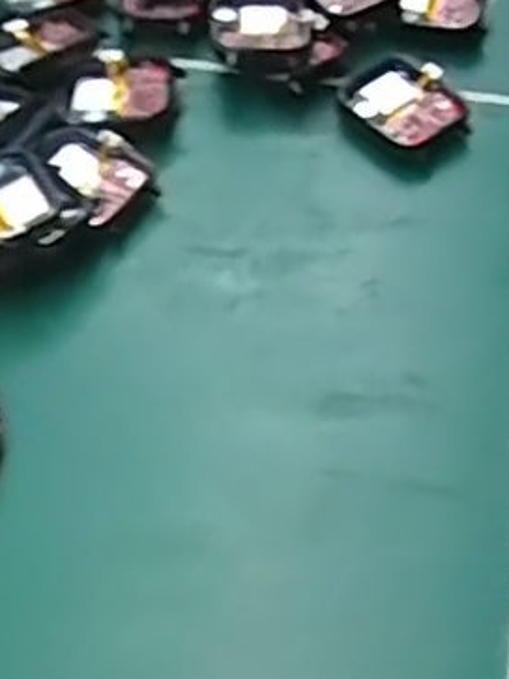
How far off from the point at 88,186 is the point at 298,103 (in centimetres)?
8.7

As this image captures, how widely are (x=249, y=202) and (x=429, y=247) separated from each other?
0.067m

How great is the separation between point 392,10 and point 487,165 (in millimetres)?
81

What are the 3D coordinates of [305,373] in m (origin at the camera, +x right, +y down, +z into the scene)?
(0.017, 0.011, 0.336)

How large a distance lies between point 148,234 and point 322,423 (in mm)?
98

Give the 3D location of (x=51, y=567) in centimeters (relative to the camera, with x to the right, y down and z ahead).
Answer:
(-5.7, 6.5, 30.0)

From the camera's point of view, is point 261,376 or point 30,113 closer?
point 261,376

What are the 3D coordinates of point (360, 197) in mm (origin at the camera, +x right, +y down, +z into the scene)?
(38, -51, 378)

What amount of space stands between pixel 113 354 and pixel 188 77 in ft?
0.421

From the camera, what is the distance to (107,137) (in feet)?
1.260

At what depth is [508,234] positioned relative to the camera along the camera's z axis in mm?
364

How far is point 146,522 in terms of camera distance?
308 mm

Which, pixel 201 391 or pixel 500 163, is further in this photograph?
pixel 500 163

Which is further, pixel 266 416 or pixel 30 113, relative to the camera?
pixel 30 113

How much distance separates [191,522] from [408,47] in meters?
0.213

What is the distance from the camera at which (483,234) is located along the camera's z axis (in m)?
0.366

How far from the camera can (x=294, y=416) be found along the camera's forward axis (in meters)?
0.327

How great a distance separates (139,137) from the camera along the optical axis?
1.273 ft

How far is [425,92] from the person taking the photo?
1.301ft

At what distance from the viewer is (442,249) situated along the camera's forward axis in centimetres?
36.5

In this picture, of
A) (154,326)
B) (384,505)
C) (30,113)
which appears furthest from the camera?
(30,113)

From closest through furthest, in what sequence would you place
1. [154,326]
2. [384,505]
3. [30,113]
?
[384,505], [154,326], [30,113]

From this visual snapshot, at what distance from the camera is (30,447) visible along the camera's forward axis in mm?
323
